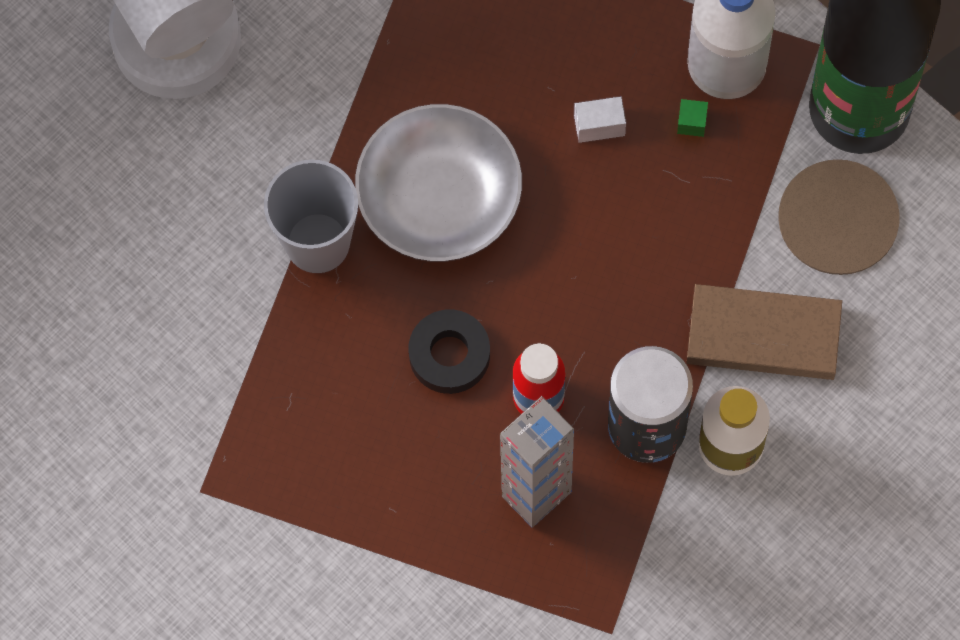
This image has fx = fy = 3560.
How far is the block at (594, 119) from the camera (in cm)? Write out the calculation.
Physical size ≈ 4.3 cm
Edges: (575, 123), (624, 115)
Apparent size = √((624 − 575)² + (123 − 115)²) = 50 px
Distance from the camera = focal length × physical size / apparent size = 3560 × 4.3 / 50 = 306.2 cm
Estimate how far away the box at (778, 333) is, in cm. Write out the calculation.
Physical size ≈ 12.4 cm
Edges: (691, 324), (838, 340)
Apparent size = √((838 − 691)² + (340 − 324)²) = 148 px
Distance from the camera = focal length × physical size / apparent size = 3560 × 12.4 / 148 = 298.3 cm
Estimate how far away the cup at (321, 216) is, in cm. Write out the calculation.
Physical size ≈ 7.8 cm
Edges: (266, 216), (355, 216)
Apparent size = 355 − 266 = 89 px
Distance from the camera = focal length × physical size / apparent size = 3560 × 7.8 / 89 = 312.0 cm
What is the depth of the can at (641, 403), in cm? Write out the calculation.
Physical size ≈ 6.5 cm
Edges: (609, 400), (689, 408)
Apparent size = √((689 − 609)² + (408 − 400)²) = 80 px
Distance from the camera = focal length × physical size / apparent size = 3560 × 6.5 / 80 = 289.2 cm
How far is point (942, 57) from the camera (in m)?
3.760
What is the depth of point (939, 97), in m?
3.746
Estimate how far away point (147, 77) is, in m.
3.042
